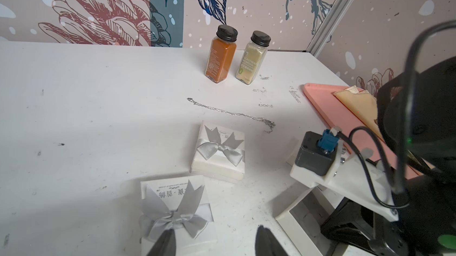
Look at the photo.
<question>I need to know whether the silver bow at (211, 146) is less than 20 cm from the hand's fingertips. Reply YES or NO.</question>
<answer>YES</answer>
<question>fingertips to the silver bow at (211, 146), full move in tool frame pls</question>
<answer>0.5 cm left, 4.3 cm down and 15.8 cm forward</answer>
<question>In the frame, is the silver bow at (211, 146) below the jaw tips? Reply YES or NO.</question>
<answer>NO</answer>
